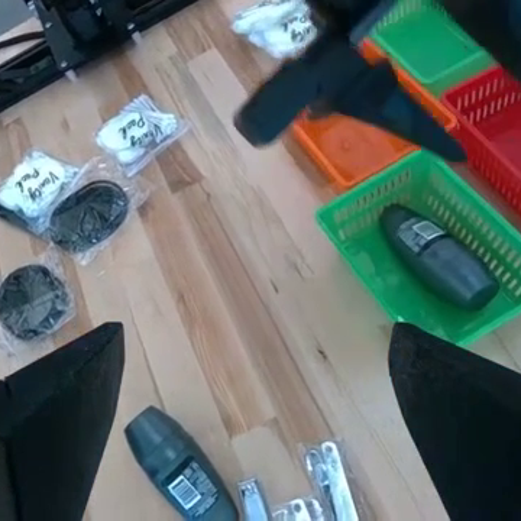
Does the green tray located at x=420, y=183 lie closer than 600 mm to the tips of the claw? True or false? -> True
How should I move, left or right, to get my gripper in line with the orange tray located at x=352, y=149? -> right
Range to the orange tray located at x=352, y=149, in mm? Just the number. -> 481
